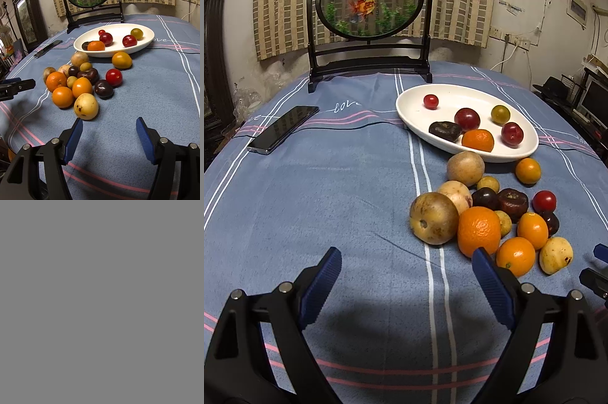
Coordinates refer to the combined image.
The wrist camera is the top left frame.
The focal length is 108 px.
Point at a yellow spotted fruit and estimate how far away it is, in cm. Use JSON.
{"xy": [86, 106], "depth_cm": 13.7}
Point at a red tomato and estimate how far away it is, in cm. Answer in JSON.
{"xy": [114, 77], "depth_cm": 17.9}
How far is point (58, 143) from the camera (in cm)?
6.7
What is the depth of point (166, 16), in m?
0.50
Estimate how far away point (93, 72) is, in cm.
20.0
